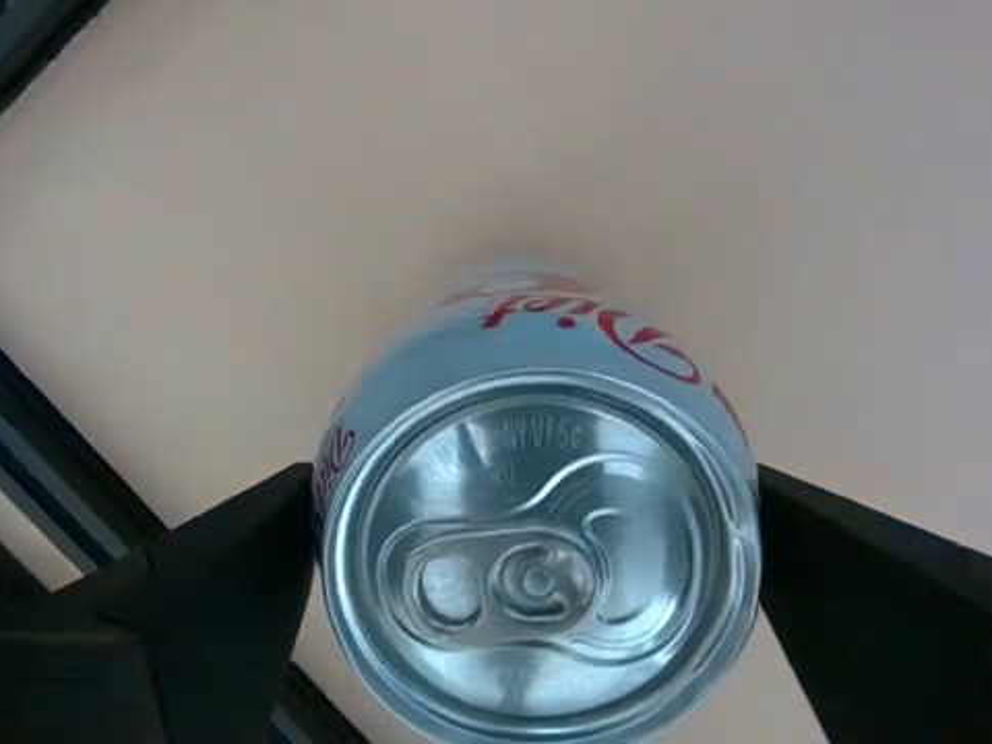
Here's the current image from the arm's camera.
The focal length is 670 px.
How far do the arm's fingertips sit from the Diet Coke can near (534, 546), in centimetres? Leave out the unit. 3
